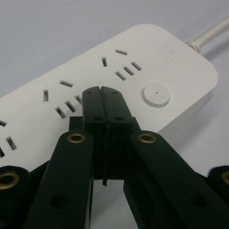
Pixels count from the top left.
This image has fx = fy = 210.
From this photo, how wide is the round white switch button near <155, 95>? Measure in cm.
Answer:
About 1.5 cm, judging by the image.
